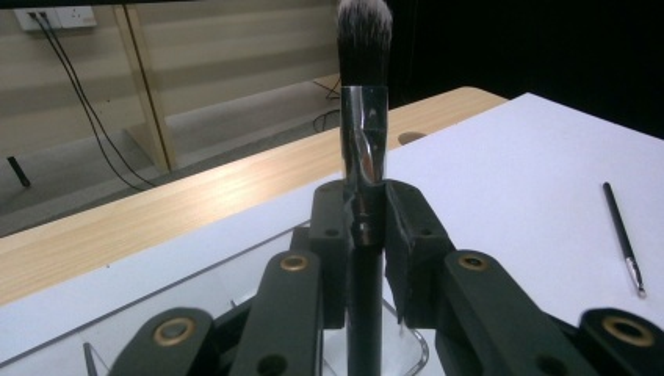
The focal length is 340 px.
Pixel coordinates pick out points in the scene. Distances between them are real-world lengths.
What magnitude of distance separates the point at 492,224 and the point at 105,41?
4.013 feet

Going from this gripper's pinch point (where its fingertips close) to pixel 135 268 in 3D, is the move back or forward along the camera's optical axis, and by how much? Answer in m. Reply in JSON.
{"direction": "forward", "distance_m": 0.111}

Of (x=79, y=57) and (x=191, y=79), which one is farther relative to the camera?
(x=191, y=79)

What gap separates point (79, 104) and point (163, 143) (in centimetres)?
32.3

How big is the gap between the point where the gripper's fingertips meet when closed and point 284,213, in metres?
0.172

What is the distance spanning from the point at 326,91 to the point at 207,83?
0.886 m

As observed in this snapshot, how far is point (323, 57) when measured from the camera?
65.64 inches

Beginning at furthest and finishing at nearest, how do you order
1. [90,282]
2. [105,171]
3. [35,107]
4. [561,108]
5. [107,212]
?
[105,171]
[35,107]
[561,108]
[107,212]
[90,282]

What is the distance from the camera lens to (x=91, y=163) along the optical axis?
147.6 centimetres

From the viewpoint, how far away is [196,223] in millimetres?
292

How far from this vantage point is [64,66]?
3.252ft

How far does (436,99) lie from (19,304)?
0.537m

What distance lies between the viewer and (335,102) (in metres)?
2.029

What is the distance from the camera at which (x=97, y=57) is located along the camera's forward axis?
1044 mm

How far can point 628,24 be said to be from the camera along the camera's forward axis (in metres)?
0.774

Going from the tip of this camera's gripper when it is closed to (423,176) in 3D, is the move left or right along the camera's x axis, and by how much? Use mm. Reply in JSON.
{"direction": "right", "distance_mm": 81}

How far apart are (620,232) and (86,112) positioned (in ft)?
4.375

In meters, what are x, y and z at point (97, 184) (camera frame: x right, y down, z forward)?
(-0.944, -0.012, 1.361)

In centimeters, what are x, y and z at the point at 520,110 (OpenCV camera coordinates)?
(27.1, -11.0, 48.2)

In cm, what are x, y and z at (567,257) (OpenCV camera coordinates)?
(18.3, 5.5, 26.0)

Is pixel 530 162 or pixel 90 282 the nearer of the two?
pixel 90 282

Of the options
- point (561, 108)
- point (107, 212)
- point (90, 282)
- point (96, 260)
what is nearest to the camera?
point (90, 282)

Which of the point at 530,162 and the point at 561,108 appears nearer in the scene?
the point at 530,162

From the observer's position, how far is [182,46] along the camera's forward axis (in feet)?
3.960

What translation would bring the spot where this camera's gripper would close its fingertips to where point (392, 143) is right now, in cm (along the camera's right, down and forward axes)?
(6.6, -6.1, 31.1)

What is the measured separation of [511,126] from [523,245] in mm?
228

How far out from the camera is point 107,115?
114.0 cm
